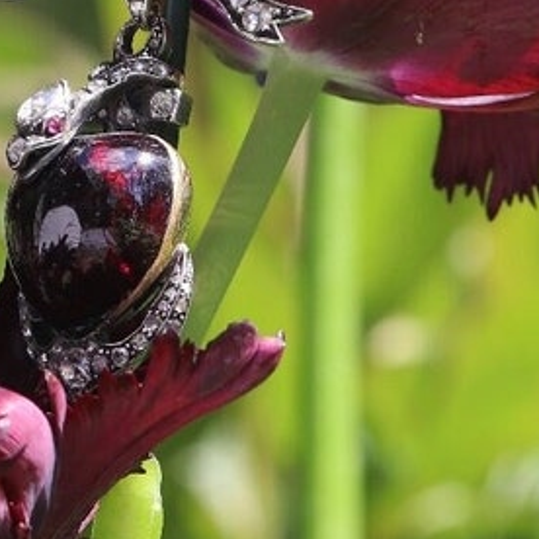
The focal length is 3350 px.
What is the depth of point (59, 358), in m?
0.302
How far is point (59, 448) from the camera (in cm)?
28.7
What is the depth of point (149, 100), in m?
0.312
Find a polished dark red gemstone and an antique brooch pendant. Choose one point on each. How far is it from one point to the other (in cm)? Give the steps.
Polished dark red gemstone: pixel (96, 227), depth ≈ 29.5 cm
Antique brooch pendant: pixel (135, 96), depth ≈ 31.3 cm
Gap in the image plane ≈ 1.2 cm
Depth gap = 31.3 - 29.5 = 1.8 cm
Straight-line distance = √(gap in the image plane² + depth gap²) = √(1.2² + 1.8²) = 2.2 cm
